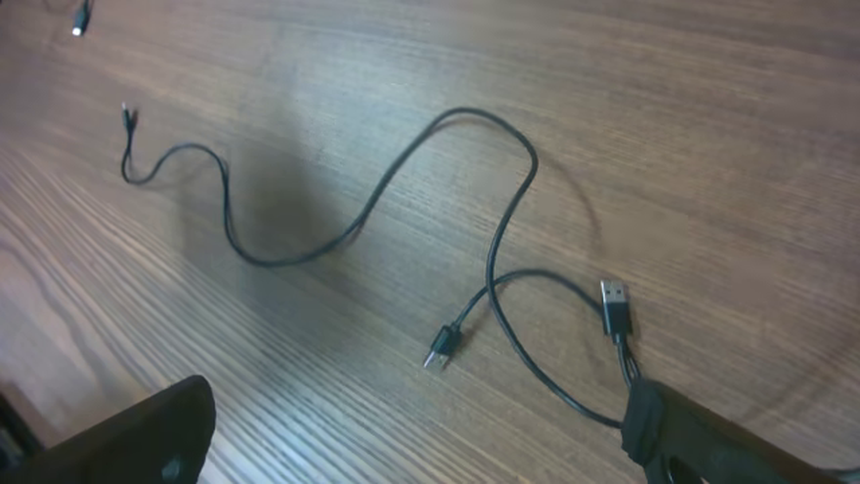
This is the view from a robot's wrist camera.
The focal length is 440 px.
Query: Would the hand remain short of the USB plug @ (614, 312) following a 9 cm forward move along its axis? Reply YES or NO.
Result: YES.
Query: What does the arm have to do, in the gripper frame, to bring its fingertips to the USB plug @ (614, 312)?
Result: Right by 10.2 cm, down by 6.2 cm, forward by 12.8 cm.
